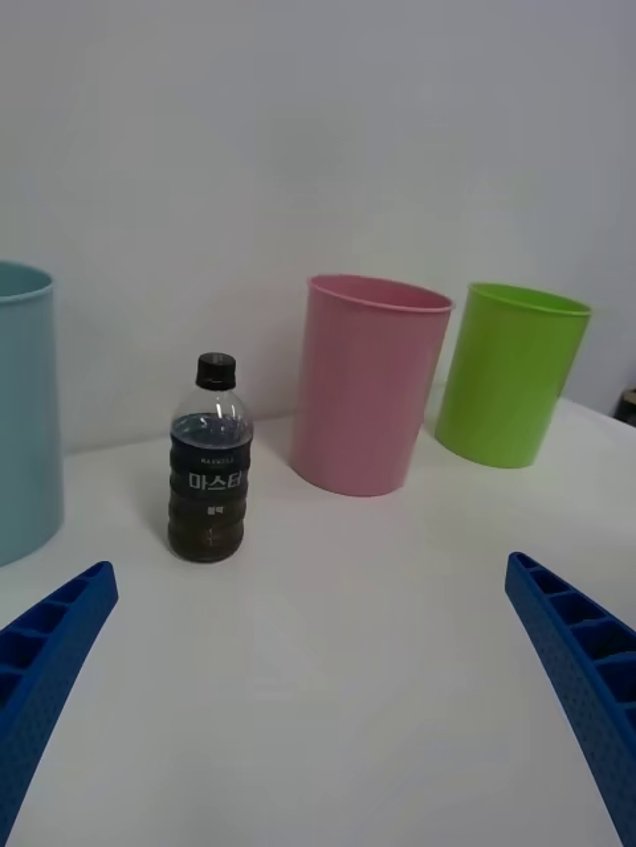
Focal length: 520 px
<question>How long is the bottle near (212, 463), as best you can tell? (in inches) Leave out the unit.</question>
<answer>7.3</answer>
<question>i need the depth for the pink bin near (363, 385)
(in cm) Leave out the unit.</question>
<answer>54.3</answer>
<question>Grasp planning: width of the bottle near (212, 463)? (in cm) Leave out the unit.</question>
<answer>6.5</answer>
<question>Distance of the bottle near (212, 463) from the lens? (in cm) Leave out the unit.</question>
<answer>41.6</answer>
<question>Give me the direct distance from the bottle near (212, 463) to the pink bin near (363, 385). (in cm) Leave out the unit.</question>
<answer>19.7</answer>
